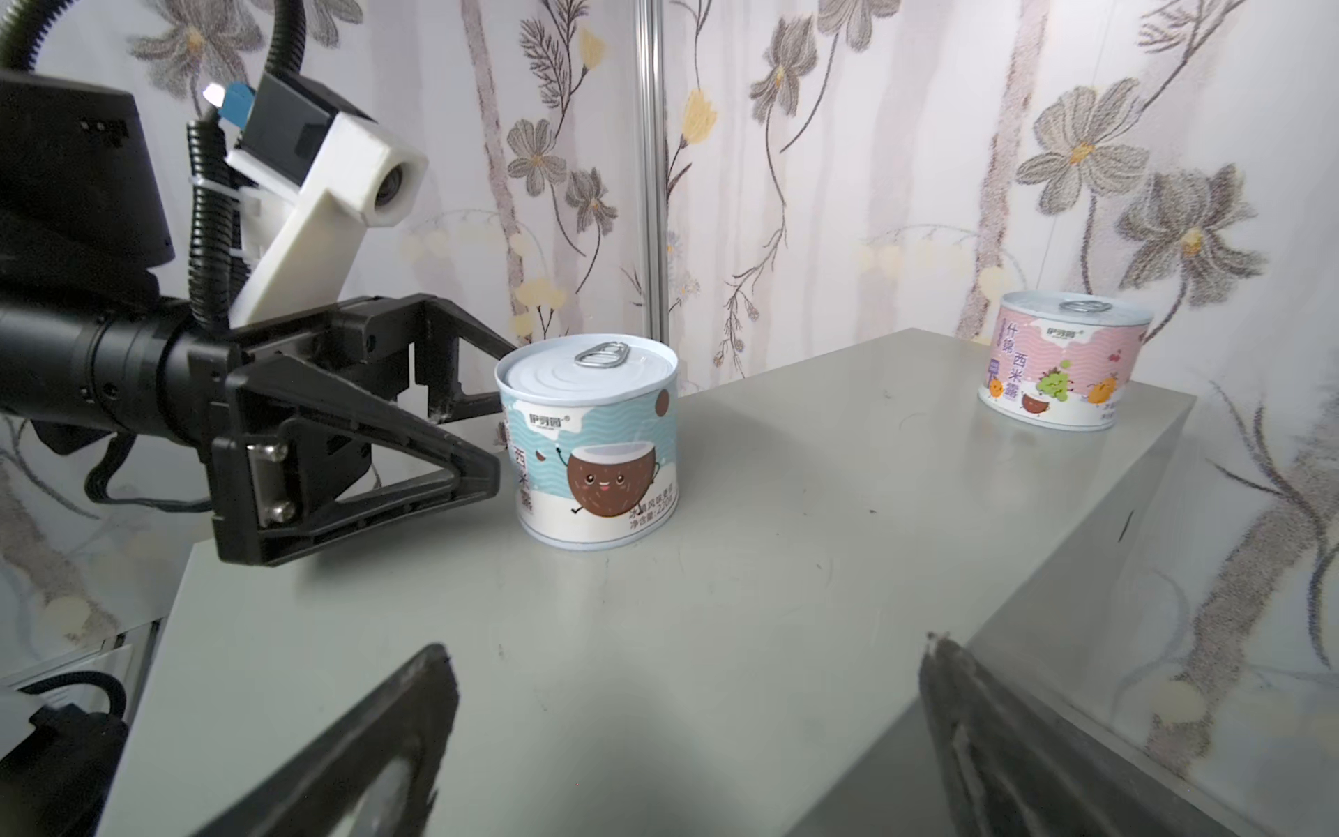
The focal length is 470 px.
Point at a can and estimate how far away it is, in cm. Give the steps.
Pixel: (588, 390)
Endpoints: (508, 442), (676, 442)
Apparent size = 676 - 508 = 168 px
Physical size ≈ 6.8 cm
Depth = focal length · physical size / apparent size = 470 · 6.8 / 168 = 19.0 cm
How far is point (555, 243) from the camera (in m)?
0.78
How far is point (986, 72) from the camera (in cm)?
46.2
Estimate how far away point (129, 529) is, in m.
0.56
